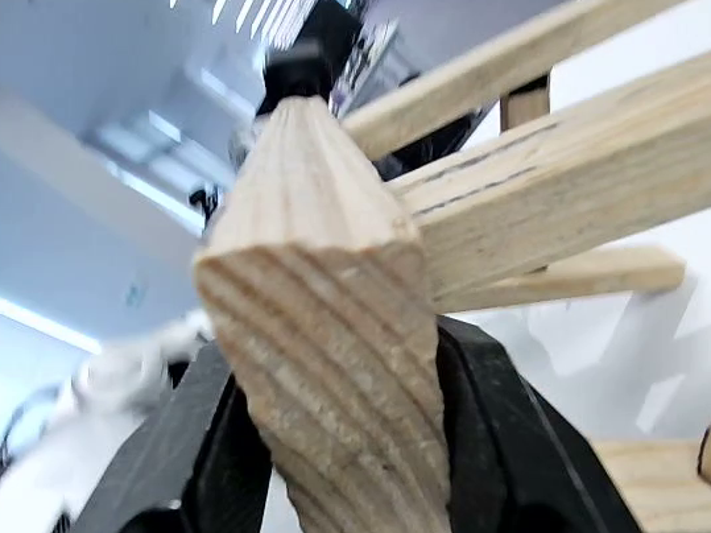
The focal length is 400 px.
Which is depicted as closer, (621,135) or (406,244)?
(406,244)

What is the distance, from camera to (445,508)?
0.070 m

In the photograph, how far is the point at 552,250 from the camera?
0.082 metres

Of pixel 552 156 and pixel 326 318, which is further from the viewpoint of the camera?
pixel 552 156

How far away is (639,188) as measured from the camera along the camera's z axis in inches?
3.12

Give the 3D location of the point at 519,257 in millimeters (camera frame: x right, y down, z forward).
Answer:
(33, -2, 82)

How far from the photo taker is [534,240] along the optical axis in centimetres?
8.1

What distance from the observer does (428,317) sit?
0.206ft

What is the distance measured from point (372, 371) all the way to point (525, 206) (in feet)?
0.147

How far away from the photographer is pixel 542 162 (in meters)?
0.082

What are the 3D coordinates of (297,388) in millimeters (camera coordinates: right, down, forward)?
(-9, 19, 61)

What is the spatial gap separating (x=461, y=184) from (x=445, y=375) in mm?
42

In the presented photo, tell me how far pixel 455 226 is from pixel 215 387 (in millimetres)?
53

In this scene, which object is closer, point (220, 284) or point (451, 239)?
point (220, 284)

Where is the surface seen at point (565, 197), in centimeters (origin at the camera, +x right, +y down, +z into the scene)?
(4.1, -1.3, 7.9)

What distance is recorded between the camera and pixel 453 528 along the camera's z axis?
6.6 cm

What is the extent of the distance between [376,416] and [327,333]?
0.65 inches

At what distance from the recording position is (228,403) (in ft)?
0.205

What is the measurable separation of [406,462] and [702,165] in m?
0.079

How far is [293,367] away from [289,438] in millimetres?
13

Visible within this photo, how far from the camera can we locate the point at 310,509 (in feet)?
0.227
